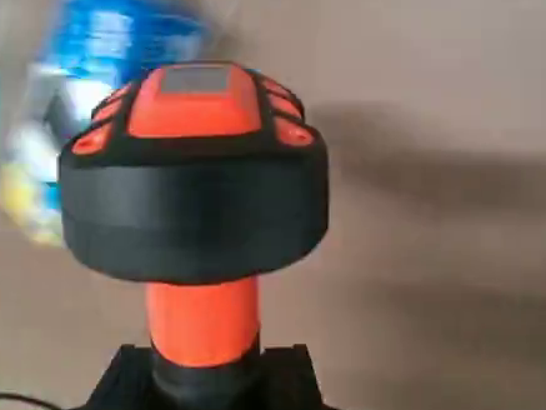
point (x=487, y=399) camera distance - 11.8 inches
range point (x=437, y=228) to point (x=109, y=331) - 12.6 inches
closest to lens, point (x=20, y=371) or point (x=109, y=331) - point (x=109, y=331)
